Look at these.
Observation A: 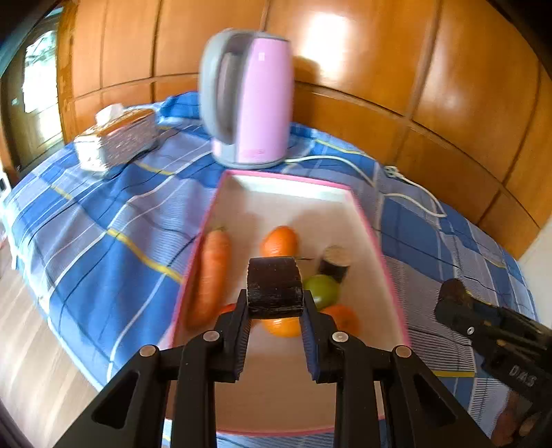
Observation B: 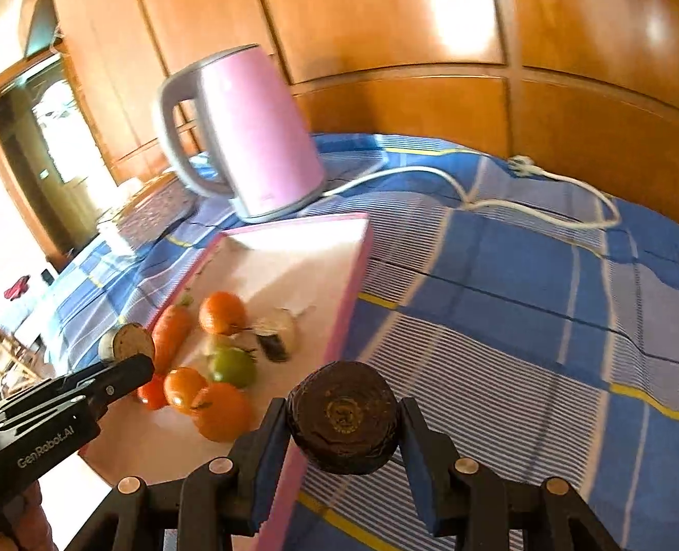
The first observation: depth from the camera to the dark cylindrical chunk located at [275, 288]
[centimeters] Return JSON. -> {"estimate_cm": 10.3}
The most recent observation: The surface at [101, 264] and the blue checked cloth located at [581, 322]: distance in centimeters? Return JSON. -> {"estimate_cm": 79.7}
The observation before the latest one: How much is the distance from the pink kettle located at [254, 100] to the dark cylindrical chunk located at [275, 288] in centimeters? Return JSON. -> {"estimate_cm": 27.9}
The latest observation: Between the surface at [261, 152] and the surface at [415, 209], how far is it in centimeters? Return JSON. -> {"estimate_cm": 19.6}
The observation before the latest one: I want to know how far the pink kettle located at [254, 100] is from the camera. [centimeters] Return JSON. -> {"estimate_cm": 26.0}
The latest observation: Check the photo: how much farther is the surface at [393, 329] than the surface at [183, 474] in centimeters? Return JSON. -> {"estimate_cm": 6.5}
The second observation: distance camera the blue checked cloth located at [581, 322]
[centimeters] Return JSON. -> {"estimate_cm": 19.1}
